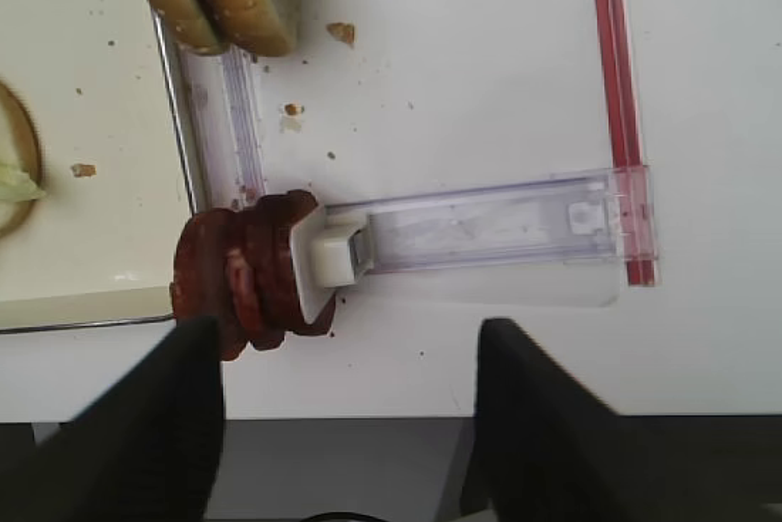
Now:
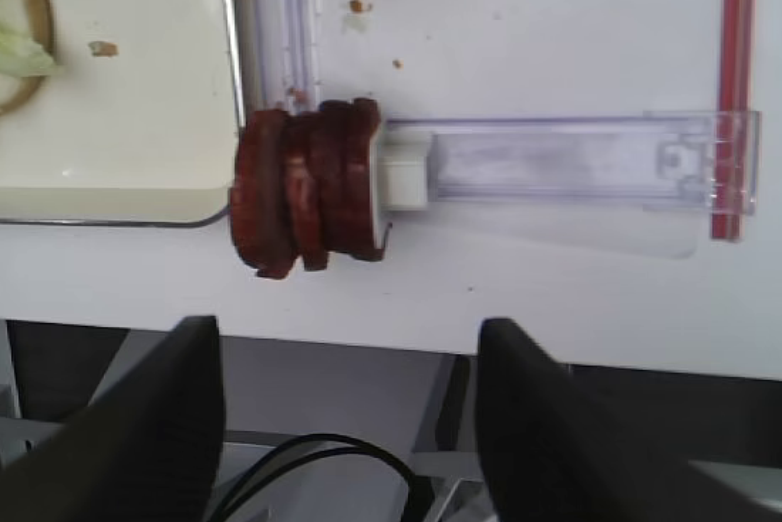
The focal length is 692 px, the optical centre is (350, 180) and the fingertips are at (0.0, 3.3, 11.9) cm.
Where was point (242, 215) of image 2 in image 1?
[182, 306]
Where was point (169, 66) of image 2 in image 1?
[138, 178]
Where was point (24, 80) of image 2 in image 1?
[17, 204]
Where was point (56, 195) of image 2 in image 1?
[54, 303]
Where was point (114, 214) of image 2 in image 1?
[103, 315]
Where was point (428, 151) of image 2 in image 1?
[358, 230]
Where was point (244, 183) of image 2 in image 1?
[182, 278]
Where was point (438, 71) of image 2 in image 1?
[366, 158]
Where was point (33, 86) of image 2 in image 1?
[26, 209]
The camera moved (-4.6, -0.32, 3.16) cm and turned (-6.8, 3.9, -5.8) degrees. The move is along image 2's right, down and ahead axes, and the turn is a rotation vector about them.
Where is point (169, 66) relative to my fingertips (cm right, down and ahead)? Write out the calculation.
Match in image 1: (138, 178)
Lens distortion: small
Corrected for the turn = (138, 178) rotated by (6.8, -3.9, 5.8) degrees = (89, 70)
Parallax in x = 89 - 169 = -80 px
Pixels from centre = 89 - 350 = -261 px
Depth = (focal length * move right - pixels from centre * move ahead) / parallax = (692 * (-4.6) - (-261) * 3.16) / (-80) = (-3183.2 - (-824.76)) / (-80) = -2358.44 / (-80) = 29.5 cm
Right of the camera = (x - centre x) * depth / focal length = (169 - 350) * 29.5 / 692 = -7.7 cm
Down from the camera = (y - centre y) * depth / focal length = (66 - 180) * 29.5 / 692 = -4.9 cm
Offset = (right, down, depth) - fingertips = (-7.7, -4.9, 29.5) - (0.0, 3.3, 11.9) = (-7.7, -8.2, 17.6) cm
Between the fingers? no
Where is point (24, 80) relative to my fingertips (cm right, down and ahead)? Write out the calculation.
Match in image 1: (17, 204)
Lens distortion: small
Corrected for the turn = (17, 204) rotated by (6.8, -3.9, 5.8) degrees = (-42, 83)
Parallax in x = -42 - 24 = -66 px
Pixels from centre = -42 - 350 = -392 px
Depth = (focal length * move right - pixels from centre * move ahead) / parallax = (692 * (-4.6) - (-392) * 3.16) / (-66) = (-3183.2 - (-1238.72)) / (-66) = -1944.48 / (-66) = 29.5 cm
Right of the camera: about -13.7 cm
Down from the camera: about -4.2 cm
Offset = (right, down, depth) - fingertips = (-13.7, -4.2, 29.5) - (0.0, 3.3, 11.9) = (-13.7, -7.5, 17.6) cm
Between the fingers? no
